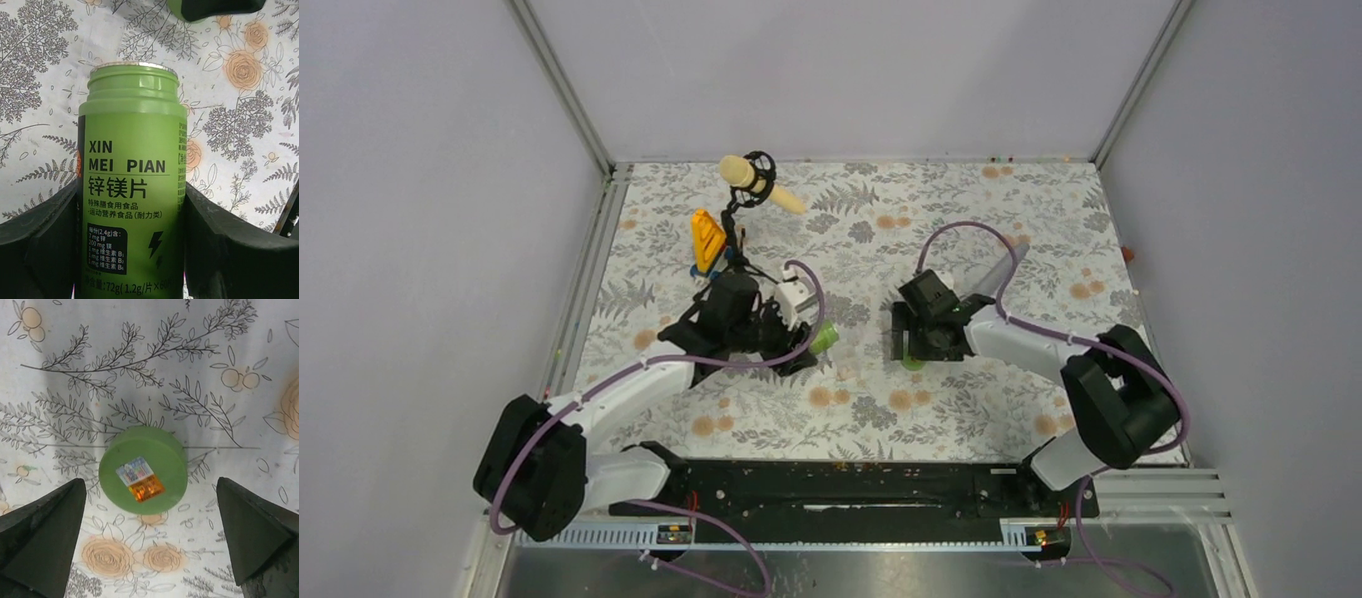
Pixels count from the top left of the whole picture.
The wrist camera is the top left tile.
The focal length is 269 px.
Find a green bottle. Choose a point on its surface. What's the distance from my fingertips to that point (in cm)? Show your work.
Where the fingertips would meet: at (130, 185), depth ≈ 14.9 cm
Green bottle: at (131, 143), depth ≈ 9.9 cm
Ahead = object depth − fingertip depth = 9.9 − 14.9 = -5.0 cm
Right of the fingertips ≈ 0.1 cm
Down from the fingertips ≈ -2.2 cm
Distance = √(ahead² + right² + down²) = √((-5.0)² + 0.1² + (-2.2)²) = 5.5 cm
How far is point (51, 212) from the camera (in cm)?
9.5
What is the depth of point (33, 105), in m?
0.229
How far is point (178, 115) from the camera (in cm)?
10.8
